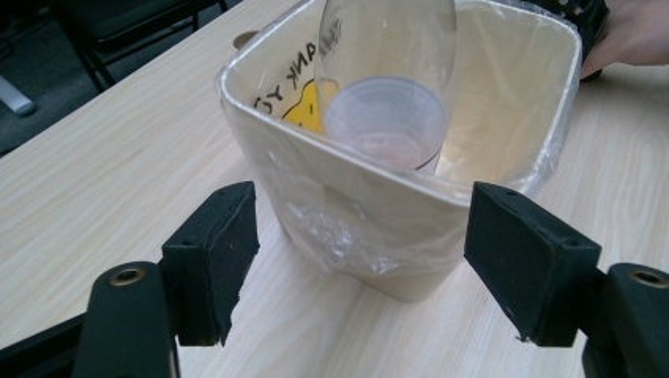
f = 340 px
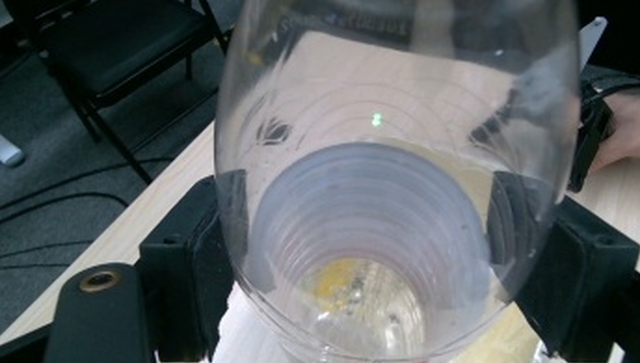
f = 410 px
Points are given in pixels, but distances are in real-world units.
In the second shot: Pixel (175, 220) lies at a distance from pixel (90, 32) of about 51.4 inches.
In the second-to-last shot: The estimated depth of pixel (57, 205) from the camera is 12.2 inches.
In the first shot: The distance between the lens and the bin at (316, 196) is 6.8 inches.
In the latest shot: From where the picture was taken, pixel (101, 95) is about 40.0 inches away.
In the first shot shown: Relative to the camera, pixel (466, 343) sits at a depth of 9.2 inches.
